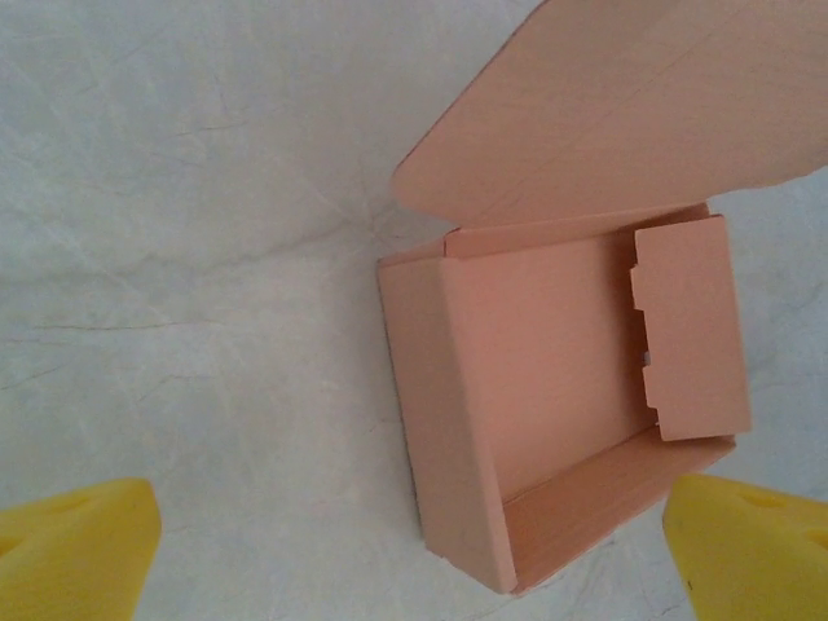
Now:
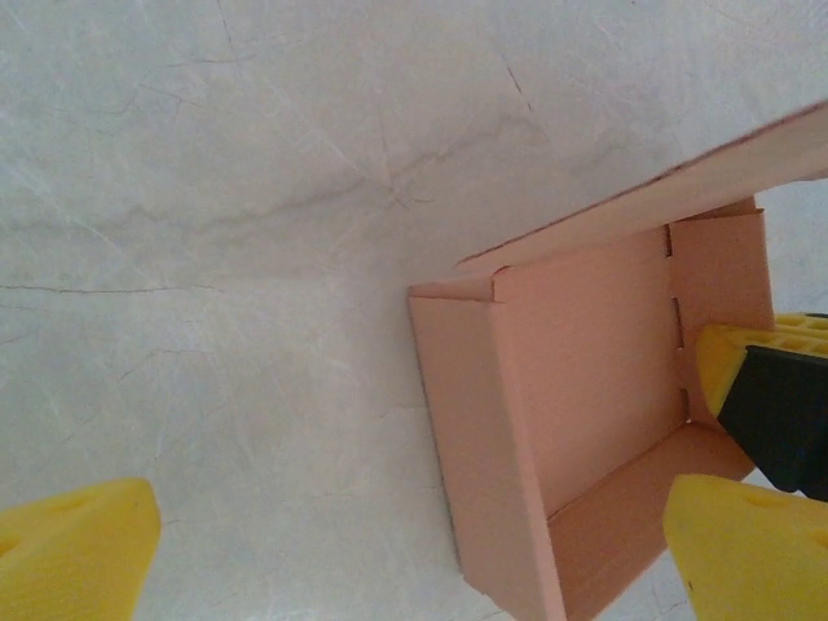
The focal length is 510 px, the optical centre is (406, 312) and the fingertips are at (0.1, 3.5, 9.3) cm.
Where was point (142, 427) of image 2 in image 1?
[157, 443]
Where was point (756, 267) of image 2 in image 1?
[720, 272]
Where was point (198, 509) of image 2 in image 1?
[207, 516]
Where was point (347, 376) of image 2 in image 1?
[337, 395]
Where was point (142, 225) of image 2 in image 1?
[155, 270]
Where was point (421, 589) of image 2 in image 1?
[412, 589]
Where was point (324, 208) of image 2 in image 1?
[312, 248]
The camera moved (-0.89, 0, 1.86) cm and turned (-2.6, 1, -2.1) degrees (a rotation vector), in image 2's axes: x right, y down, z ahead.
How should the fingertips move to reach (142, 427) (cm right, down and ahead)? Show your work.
Match in image 1: (157, 443)
Lens distortion: small, but the parallax is too slight for a reliable depth
Estimated depth ≈ 11.7 cm
Right of the camera = (x - centre x) * depth / focal length = (142 - 406) * 11.7 / 510 = -6.1 cm
Down from the camera = (y - centre y) * depth / focal length = (427 - 312) * 11.7 / 510 = 2.6 cm
Offset = (right, down, depth) - fingertips = (-6.1, 2.6, 11.7) - (0.1, 3.5, 9.3) = (-6.2, -0.9, 2.4) cm
Between the fingers? no
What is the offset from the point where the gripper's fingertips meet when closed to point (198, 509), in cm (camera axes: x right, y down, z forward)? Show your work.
Match in image 1: (207, 516)
Lens distortion: small
Without the rotation = (207, 516) rotated by (2.6, -1, 2.1) degrees = (193, 483)
Parallax in y = 483 - 509 = -26 px
Pixels from centre = 483 - 312 = 171 px
Depth = (focal length * move down - pixels from centre * move ahead) / parallax = (510 * 0 - 171 * 1.86) / (-26) = (0 - 318.06) / (-26) = -318.06 / (-26) = 12.2 cm
Right of the camera = (x - centre x) * depth / focal length = (198 - 406) * 12.2 / 510 = -5.0 cm
Down from the camera = (y - centre y) * depth / focal length = (509 - 312) * 12.2 / 510 = 4.7 cm
Offset = (right, down, depth) - fingertips = (-5.0, 4.7, 12.2) - (0.1, 3.5, 9.3) = (-5.1, 1.2, 2.9) cm
Between the fingers? no
